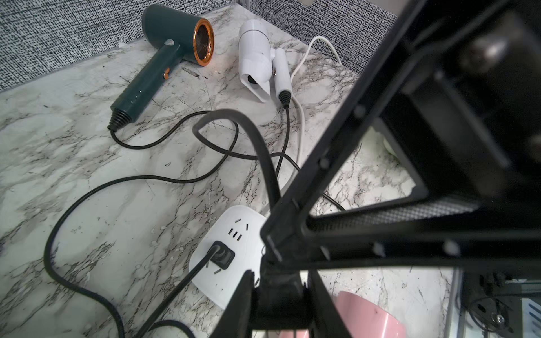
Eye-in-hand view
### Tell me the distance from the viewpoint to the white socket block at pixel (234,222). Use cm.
Close to 22.4 cm.

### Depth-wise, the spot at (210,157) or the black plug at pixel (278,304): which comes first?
The black plug at pixel (278,304) is the nearer one.

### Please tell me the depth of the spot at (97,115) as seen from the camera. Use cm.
Depth: 29.7 cm.

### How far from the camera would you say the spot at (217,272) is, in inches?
Maybe 7.8 in.

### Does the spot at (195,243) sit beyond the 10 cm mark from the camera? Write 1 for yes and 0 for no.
1

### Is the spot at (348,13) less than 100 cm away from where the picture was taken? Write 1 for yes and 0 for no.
1

